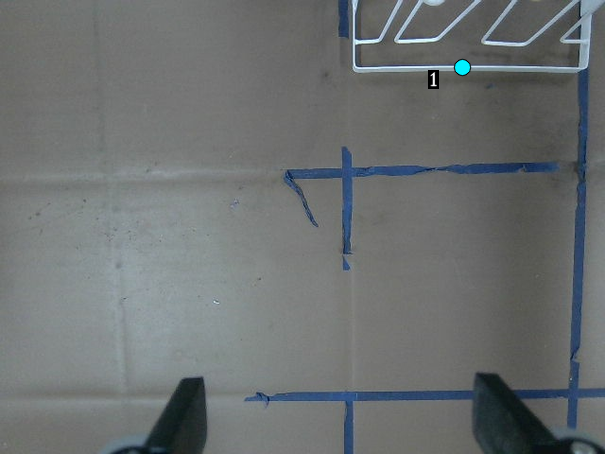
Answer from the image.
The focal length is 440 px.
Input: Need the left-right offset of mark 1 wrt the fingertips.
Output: Right: 0.146 meters.
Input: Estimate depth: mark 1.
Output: 0.440 meters.
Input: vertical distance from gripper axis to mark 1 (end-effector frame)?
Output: Up: 0.185 meters.
